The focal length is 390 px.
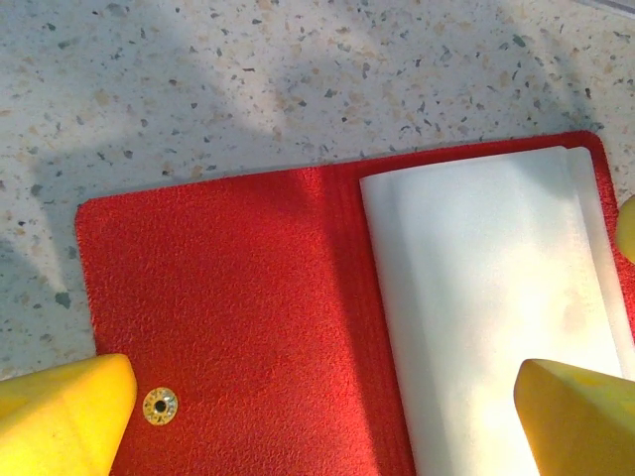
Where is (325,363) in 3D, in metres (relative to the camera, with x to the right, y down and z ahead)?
(0.002, 0.034, 0.105)

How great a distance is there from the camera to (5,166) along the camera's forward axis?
0.097 meters

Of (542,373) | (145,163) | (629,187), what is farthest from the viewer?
(629,187)

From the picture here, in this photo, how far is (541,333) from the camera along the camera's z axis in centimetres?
11.3

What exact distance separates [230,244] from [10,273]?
0.054 metres

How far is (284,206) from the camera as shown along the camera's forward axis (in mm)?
107

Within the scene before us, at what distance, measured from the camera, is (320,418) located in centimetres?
10.3

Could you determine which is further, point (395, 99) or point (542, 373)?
point (395, 99)

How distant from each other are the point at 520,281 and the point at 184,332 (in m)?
0.097

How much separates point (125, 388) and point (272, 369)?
0.035 m

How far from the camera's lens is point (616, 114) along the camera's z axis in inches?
5.09

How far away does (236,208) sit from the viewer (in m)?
0.105

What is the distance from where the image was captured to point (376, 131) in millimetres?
115

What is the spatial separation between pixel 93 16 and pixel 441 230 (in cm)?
11.4

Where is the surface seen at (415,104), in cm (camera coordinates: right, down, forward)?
(3.0, -4.1, 11.7)

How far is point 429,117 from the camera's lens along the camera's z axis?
0.118 m

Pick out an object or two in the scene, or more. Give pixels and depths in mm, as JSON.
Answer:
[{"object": "card holder", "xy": [249, 298], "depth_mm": 103}]
